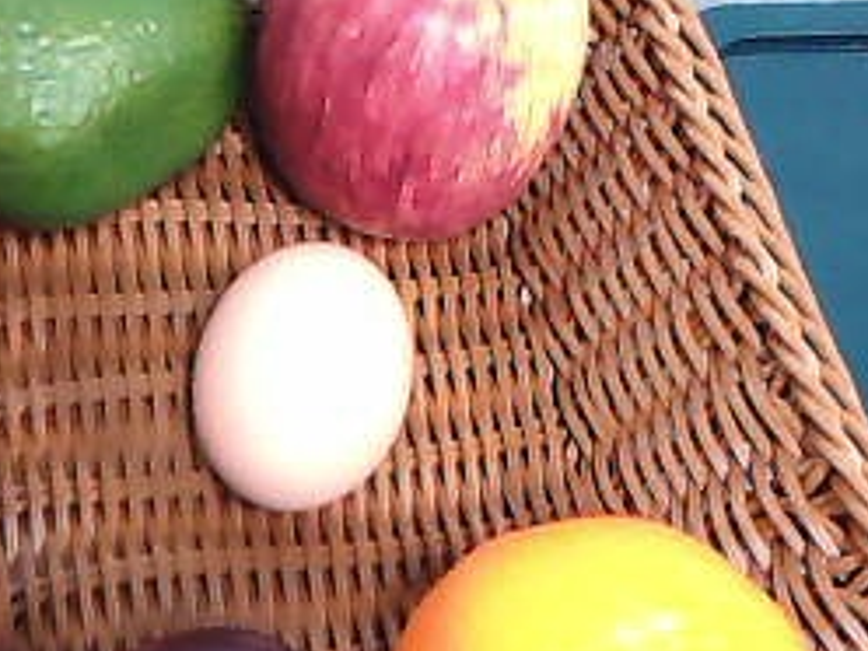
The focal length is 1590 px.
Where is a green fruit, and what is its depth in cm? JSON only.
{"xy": [82, 64], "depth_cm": 31.4}
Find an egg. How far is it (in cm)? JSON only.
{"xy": [306, 341], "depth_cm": 30.8}
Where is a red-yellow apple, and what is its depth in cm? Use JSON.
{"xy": [425, 43], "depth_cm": 31.5}
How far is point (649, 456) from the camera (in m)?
0.336
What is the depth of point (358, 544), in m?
0.332
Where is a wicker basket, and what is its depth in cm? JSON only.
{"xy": [12, 516], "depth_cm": 31.9}
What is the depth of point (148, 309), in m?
0.350
